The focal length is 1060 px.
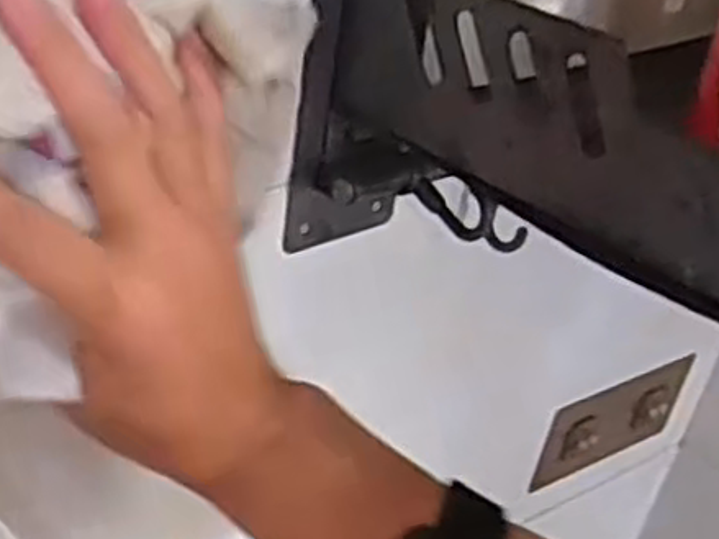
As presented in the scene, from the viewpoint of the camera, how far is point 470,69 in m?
0.369

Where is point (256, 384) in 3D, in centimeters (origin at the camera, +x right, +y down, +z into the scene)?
(-3.5, 3.8, 35.2)

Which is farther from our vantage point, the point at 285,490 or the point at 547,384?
the point at 547,384

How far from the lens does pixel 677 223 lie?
0.325 m

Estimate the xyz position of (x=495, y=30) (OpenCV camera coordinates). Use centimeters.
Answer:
(4.0, -7.4, 35.8)

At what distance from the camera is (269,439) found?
0.348 metres

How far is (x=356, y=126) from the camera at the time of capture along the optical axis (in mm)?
419

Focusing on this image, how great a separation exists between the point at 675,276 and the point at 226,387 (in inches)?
5.37

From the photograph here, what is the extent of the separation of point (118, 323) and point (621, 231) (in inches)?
6.01

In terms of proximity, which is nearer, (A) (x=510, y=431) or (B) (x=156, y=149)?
(B) (x=156, y=149)

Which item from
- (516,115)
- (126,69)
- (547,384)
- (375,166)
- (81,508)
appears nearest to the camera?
(126,69)

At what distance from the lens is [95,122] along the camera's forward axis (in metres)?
0.308

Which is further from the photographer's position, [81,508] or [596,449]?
[596,449]

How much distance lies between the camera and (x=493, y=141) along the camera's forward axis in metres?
0.367

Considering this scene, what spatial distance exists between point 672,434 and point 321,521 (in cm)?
55.0

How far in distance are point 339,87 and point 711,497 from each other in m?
0.520

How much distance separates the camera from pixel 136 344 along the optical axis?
12.44 inches

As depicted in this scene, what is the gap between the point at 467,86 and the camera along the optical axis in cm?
37.1

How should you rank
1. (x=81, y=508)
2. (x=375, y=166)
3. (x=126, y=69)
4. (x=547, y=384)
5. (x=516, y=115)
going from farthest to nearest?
(x=547, y=384) > (x=81, y=508) > (x=375, y=166) > (x=516, y=115) > (x=126, y=69)

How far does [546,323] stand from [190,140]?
0.353m

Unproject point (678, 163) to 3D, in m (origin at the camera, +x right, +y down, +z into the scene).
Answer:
(0.085, -0.028, 0.321)

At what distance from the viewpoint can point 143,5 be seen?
0.337m
